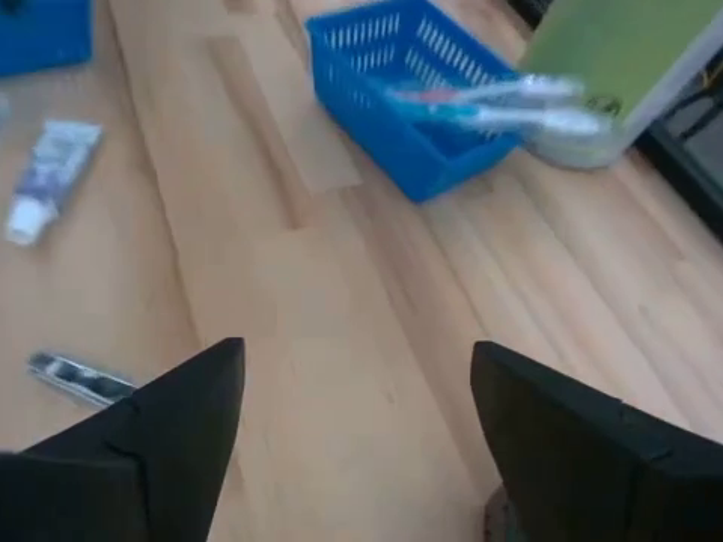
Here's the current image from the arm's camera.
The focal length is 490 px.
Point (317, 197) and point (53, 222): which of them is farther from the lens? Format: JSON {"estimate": "point (317, 197)"}
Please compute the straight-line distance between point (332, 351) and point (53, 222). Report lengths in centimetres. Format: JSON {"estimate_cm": 18.0}
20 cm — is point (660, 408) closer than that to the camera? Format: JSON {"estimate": false}
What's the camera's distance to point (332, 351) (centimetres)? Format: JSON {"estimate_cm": 27.1}
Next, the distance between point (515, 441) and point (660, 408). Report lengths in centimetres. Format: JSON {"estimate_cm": 26.3}
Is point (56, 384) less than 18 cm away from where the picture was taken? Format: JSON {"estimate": false}
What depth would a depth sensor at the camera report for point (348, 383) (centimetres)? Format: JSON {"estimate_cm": 26.4}
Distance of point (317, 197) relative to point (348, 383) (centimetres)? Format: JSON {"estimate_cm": 12.8}
